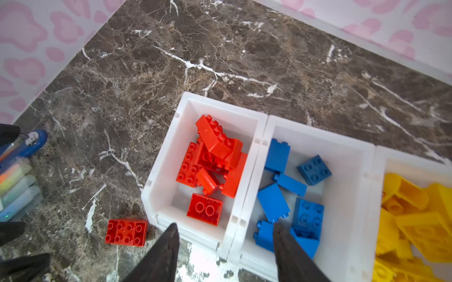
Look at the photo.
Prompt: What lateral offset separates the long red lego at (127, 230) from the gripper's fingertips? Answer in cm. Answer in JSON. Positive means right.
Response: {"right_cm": -14.8}

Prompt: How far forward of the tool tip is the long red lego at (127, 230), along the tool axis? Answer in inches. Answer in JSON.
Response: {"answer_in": 3.7}

